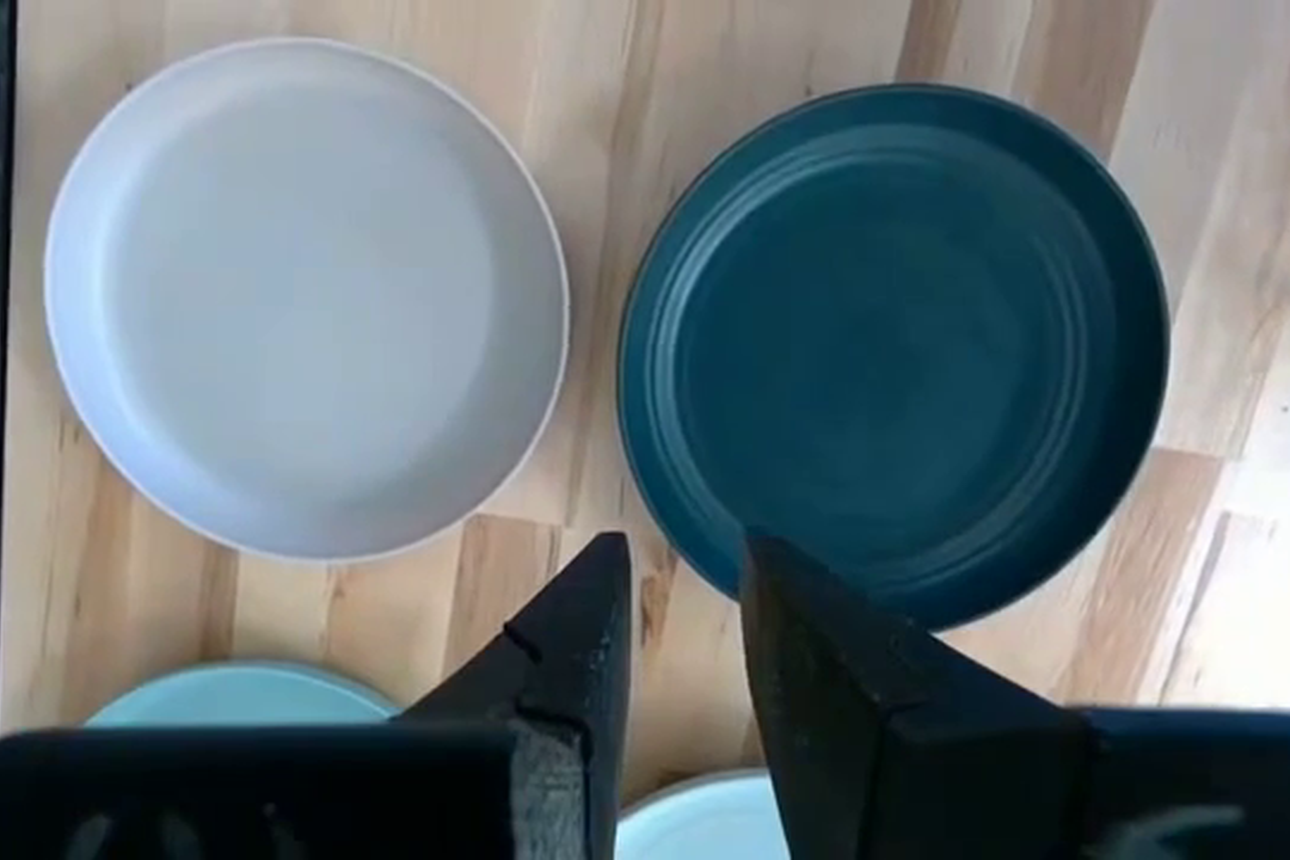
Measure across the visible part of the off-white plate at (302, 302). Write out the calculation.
Real span ≈ 18.7 cm
Edge pixels: (44, 299), (567, 299)
Span in the image = 567 - 44 = 523 px
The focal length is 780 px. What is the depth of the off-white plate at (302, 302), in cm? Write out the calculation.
Distance = focal length * real span / span in the image = 780 * 18.7 / 523 = 27.9 cm
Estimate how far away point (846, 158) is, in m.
0.275
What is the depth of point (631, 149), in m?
0.288
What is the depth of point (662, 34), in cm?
28.1
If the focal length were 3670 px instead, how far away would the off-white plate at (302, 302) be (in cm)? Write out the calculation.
Distance = focal length * real span / span in the image = 3670 * 18.7 / 523 = 131.2 cm
